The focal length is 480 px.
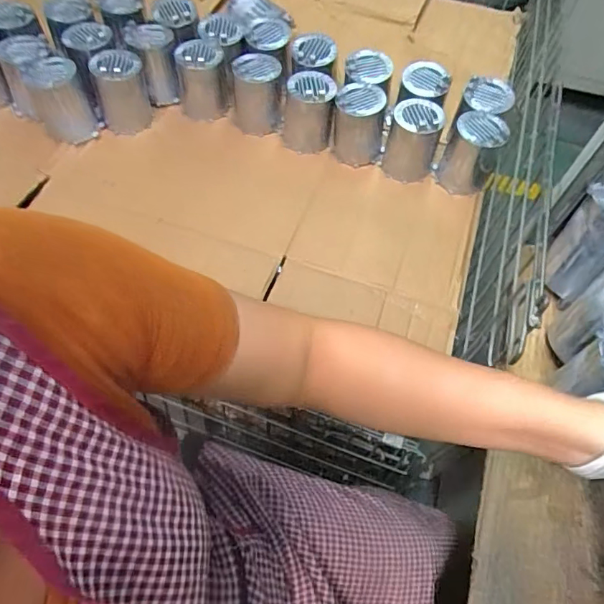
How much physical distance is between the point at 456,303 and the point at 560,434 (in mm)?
444

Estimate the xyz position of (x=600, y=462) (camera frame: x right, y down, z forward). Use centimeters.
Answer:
(19.5, 10.5, 31.4)

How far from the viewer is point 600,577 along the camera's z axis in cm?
42.6

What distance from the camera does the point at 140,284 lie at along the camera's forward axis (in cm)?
27.6

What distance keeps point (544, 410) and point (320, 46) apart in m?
0.780

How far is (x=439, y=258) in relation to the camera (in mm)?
757

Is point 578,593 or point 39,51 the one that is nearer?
point 578,593

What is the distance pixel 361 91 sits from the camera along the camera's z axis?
33.03 inches

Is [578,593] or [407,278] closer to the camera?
[578,593]

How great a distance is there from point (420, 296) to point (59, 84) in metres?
0.673

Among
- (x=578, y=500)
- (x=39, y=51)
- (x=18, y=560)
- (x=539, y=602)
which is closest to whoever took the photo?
(x=18, y=560)

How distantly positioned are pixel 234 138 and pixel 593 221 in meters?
0.646

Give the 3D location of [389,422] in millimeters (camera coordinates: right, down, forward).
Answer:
(68, 94, 374)

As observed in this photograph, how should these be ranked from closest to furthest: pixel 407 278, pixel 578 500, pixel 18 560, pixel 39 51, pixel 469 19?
1. pixel 18 560
2. pixel 578 500
3. pixel 407 278
4. pixel 39 51
5. pixel 469 19

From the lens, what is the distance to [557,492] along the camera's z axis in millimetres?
462

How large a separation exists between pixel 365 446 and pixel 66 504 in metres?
0.689

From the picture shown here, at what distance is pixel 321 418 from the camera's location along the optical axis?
88.1 cm

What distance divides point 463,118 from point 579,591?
26.67 inches

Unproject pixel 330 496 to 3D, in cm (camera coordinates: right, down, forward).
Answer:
(3.5, 24.1, 59.3)

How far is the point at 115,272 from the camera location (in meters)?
0.264

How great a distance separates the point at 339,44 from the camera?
1.146 meters

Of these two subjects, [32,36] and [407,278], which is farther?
[32,36]

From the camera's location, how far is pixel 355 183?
32.64 inches
